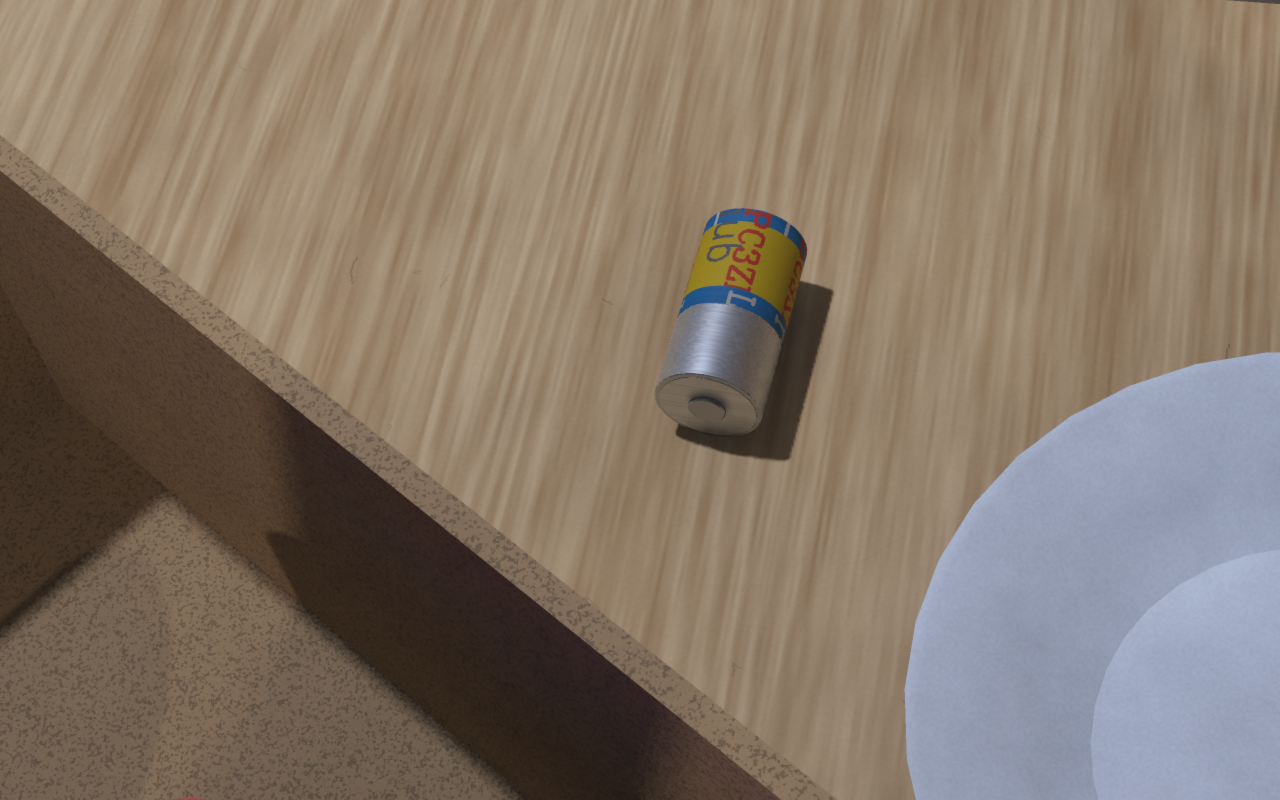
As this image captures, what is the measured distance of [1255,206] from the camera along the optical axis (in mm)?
556

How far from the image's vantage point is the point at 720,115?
0.589 metres

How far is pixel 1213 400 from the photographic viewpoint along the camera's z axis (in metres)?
0.502

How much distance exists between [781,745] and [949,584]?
0.051m

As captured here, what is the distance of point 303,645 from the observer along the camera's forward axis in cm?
50.7

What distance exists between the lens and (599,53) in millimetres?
605

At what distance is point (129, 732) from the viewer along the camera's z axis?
499mm

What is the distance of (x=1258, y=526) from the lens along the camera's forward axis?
49.9 centimetres

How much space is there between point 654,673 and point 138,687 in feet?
0.601

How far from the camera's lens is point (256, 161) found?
1.949 ft

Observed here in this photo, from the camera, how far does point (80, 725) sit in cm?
50.1

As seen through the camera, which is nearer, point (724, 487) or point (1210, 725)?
point (1210, 725)

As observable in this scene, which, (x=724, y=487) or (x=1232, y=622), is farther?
(x=724, y=487)

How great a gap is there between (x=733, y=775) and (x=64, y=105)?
1.105 feet

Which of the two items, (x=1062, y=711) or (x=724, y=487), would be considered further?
(x=724, y=487)

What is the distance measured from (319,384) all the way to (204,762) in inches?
4.10

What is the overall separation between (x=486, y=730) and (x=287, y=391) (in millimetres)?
100

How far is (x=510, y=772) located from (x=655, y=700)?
4.77 inches

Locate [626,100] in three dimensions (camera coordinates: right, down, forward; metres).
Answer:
(-0.004, -0.080, 0.594)

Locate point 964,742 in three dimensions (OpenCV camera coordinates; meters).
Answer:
(0.068, 0.071, 0.464)

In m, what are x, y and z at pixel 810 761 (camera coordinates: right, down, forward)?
(0.037, 0.079, 0.484)
